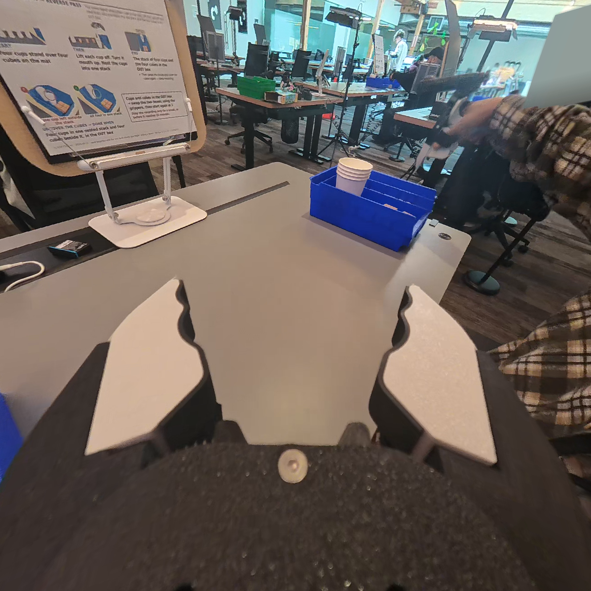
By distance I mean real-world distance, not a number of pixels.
Point (449,240) lies at a distance from point (568,376) of about 48.5 centimeters.
The 3D distance between point (546,312) and point (121,390) comes to 235.3 centimeters.
The z-distance from the camera to point (104,14) is 38.4 centimeters.
The distance between the lens and point (546,312) is 166.2 centimeters.
Between point (449,240) and point (95,162), the nearer to the camera turns out to be point (95,162).
The distance from the camera to point (40,65) is 35.0 centimeters.
Taking depth into account, point (95,162) and point (104,14) are 21.5 centimeters apart.
From the lens, point (121,390) is about 6.7 centimeters away.
